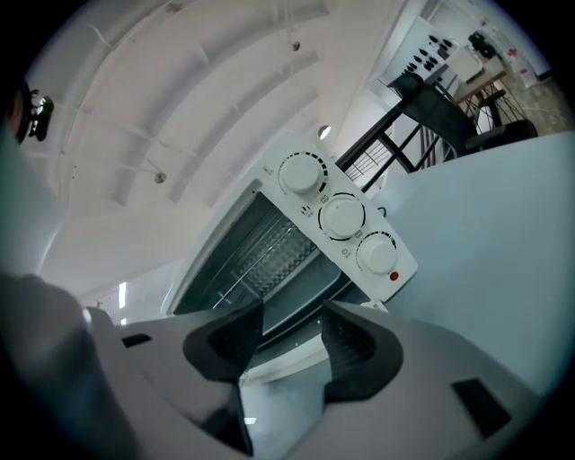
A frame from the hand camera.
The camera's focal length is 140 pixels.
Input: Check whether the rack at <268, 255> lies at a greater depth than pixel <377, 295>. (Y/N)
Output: Y
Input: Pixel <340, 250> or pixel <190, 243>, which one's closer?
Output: pixel <340, 250>
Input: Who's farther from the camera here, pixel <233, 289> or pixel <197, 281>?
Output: pixel <233, 289>
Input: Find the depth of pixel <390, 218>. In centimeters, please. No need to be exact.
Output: 35 centimeters
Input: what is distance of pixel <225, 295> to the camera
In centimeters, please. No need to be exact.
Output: 38 centimeters
